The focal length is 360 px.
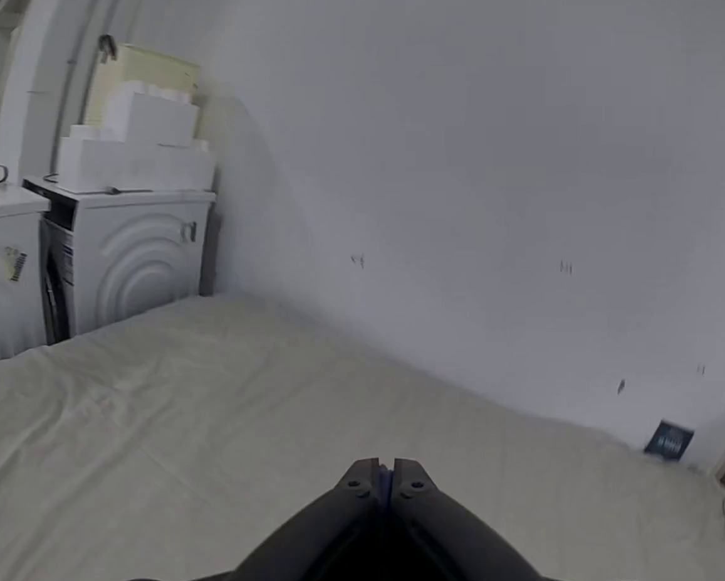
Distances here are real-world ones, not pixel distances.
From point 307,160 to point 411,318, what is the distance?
0.666 metres

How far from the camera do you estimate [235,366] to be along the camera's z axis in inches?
33.84

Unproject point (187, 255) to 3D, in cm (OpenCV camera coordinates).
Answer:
(-66.3, -13.8, 124.2)

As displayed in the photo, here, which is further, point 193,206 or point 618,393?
point 193,206

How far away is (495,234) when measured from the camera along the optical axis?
102.7 centimetres

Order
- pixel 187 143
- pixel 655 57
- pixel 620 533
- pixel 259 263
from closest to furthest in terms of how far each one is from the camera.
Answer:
pixel 620 533, pixel 655 57, pixel 187 143, pixel 259 263

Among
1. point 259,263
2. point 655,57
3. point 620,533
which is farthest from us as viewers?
point 259,263

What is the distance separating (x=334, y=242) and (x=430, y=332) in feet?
1.471

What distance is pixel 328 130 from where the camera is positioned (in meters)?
1.165

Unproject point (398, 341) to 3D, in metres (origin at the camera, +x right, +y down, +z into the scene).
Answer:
(0.122, 0.175, 1.202)

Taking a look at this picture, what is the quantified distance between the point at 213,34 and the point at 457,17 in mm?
1093

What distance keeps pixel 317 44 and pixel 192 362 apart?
1.153 meters

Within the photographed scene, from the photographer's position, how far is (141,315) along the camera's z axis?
0.945m

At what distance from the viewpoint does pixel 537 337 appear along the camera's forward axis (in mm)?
1024

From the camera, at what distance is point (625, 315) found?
2.973 feet

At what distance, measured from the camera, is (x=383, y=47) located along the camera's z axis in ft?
3.394

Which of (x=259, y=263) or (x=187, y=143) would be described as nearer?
(x=187, y=143)

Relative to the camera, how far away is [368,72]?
3.515 feet

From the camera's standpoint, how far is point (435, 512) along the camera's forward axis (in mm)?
74

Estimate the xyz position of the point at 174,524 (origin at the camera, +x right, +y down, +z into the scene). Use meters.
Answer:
(-0.287, 0.341, 0.407)

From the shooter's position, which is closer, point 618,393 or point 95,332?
point 95,332

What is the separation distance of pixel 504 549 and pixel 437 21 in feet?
4.332

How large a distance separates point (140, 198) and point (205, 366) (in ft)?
1.907
